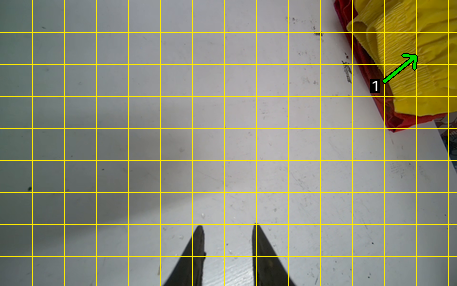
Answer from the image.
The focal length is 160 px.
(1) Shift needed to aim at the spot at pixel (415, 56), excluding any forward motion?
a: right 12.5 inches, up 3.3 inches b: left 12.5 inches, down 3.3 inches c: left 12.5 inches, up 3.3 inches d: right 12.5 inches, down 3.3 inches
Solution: a
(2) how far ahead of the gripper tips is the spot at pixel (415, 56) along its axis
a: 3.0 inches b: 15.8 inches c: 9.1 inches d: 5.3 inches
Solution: c
